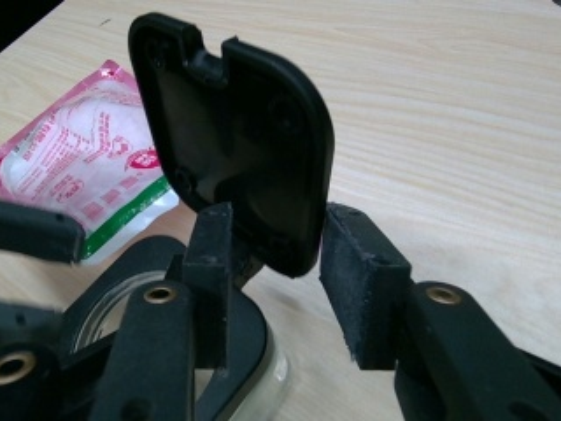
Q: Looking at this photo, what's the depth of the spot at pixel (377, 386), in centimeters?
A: 18.8
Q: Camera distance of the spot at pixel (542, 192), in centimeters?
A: 23.1
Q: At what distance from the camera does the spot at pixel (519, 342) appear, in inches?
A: 7.5
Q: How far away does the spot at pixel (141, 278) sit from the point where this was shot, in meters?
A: 0.146
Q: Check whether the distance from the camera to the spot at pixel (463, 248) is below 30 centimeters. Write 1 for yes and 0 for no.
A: 1
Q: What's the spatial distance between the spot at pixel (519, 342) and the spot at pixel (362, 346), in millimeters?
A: 149
